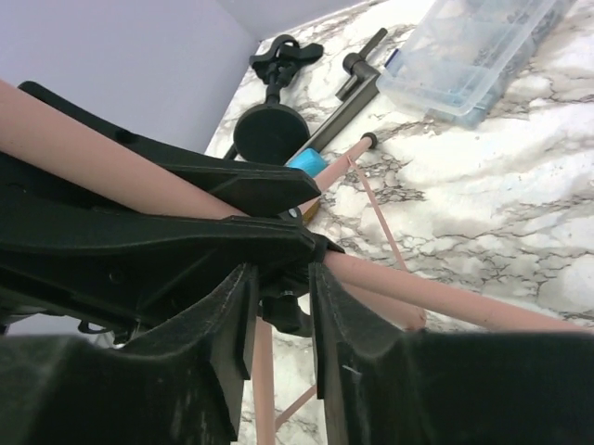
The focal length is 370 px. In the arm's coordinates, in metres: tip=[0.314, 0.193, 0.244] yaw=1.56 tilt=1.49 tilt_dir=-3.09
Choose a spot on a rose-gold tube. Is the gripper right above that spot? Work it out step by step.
Rose-gold tube: at (462, 305)
Going straight down, the gripper lands at: (285, 272)
Offset right in the image ≈ 0.048 m
Offset up in the image ≈ -0.008 m
Image right, in the arm's axes = (cos(yaw), sin(yaw)) = (cos(1.56), sin(1.56)) = (0.011, 1.000)
Image up, in the arm's axes = (-sin(yaw), cos(yaw)) = (-1.000, 0.011)
Move = offset right · image right + offset up · image up = 0.048 · (0.011, 1.000) + (-0.008) · (-1.000, 0.011) = (0.009, 0.048) m
Target = tip + move = (0.314, 0.193) + (0.009, 0.048) = (0.323, 0.241) m
Length of the move = √(0.009² + 0.048²) = 0.049 m
Lined up (within 0.02 m)? 0.049 ≥ 0.02, so no
